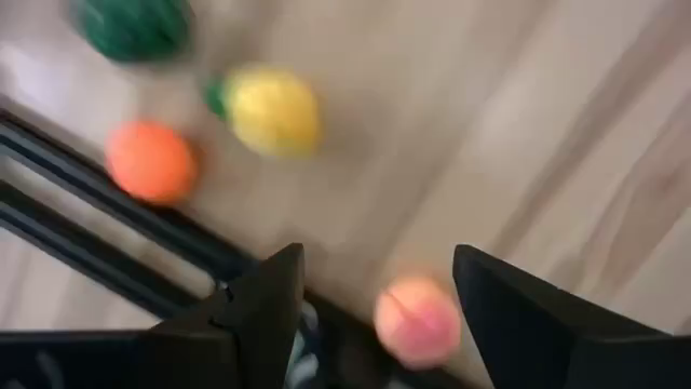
Prompt: Cropping steadily from the left border, which object starts losing pixels first: the yellow lemon @ (272, 108) or the pink ball @ (416, 320)?
[1] the pink ball
[2] the yellow lemon
Response: [2]

Prompt: If this photo were flipped upside down, would the yellow lemon @ (272, 108) appear below the pink ball @ (416, 320)?
[1] yes
[2] no
Response: [1]

Prompt: To grab the yellow lemon @ (272, 108) from the side while staying clear of the pink ball @ (416, 320), approach from its right or left side, camera's view?
[1] right
[2] left
Response: [2]

